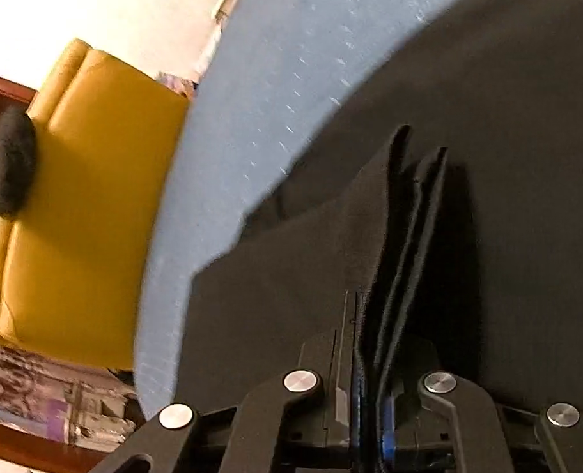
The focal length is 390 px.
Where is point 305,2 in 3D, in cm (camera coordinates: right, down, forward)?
(0.6, -23.7, 35.1)

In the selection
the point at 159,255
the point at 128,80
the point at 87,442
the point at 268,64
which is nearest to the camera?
the point at 268,64

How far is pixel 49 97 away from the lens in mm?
827

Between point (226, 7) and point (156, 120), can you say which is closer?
point (156, 120)

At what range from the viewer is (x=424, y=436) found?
6.8 centimetres

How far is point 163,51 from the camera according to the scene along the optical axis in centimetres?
173.6

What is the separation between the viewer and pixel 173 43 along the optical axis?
1749mm

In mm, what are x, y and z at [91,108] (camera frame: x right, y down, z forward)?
(-525, -306, 875)

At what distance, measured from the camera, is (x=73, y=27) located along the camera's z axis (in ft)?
4.957

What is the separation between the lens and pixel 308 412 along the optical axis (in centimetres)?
7.9

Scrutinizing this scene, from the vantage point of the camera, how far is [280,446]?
0.221ft

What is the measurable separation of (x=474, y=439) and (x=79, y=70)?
43.94 inches

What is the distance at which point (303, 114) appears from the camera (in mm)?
253

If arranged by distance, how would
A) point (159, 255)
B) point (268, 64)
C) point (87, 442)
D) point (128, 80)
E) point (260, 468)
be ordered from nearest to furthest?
point (260, 468) < point (268, 64) < point (159, 255) < point (128, 80) < point (87, 442)

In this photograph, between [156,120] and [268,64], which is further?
[156,120]

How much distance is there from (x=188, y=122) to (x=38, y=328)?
2.067ft

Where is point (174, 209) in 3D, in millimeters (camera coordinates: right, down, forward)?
(-217, -47, 702)

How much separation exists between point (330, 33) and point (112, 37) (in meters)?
1.821

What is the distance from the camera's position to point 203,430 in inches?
2.95

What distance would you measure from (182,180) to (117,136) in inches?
13.84

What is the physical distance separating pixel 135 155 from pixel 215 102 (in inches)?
16.11

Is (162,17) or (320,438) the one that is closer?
(320,438)

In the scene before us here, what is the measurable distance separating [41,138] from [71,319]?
426mm
